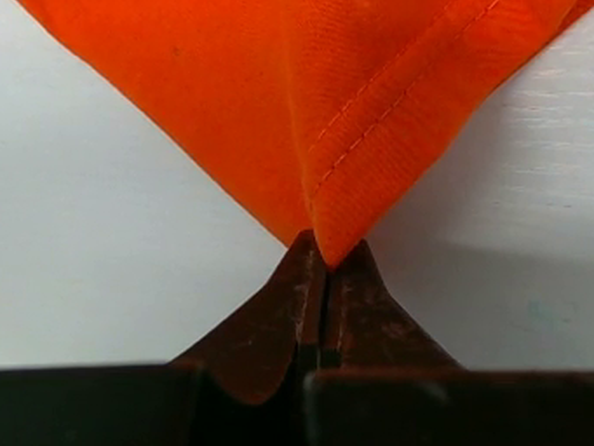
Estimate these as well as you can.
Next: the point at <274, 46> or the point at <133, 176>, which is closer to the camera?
The point at <274, 46>.

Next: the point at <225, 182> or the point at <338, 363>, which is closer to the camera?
The point at <338, 363>.

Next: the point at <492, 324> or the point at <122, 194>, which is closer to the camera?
The point at <492, 324>.

